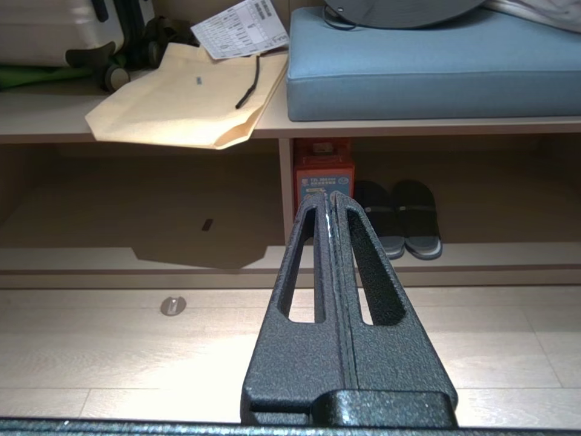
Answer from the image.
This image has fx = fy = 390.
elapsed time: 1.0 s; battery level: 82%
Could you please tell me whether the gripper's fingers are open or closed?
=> Closed
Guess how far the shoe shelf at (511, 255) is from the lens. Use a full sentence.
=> The camera is separated from the shoe shelf at (511, 255) by 90.8 cm.
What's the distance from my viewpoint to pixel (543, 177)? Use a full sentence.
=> By my estimate, pixel (543, 177) is 111.8 cm from the camera.
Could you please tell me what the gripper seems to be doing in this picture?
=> Reaching toward a low shelf
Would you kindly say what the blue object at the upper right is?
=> A padded cushion
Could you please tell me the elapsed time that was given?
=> 1.0 s
